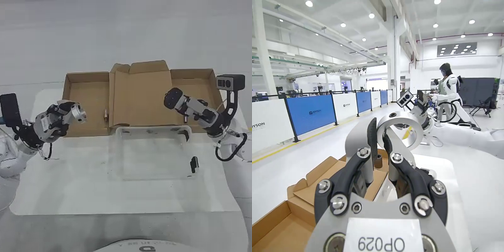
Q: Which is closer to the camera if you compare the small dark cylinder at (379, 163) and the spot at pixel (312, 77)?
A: The small dark cylinder at (379, 163).
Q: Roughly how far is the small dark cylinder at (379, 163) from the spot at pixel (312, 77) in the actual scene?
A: 20.6 ft.
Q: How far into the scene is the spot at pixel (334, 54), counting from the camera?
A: 20.5 ft.
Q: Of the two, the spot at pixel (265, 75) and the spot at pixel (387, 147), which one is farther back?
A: The spot at pixel (265, 75).
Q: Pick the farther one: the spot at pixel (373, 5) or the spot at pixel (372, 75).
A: The spot at pixel (372, 75).
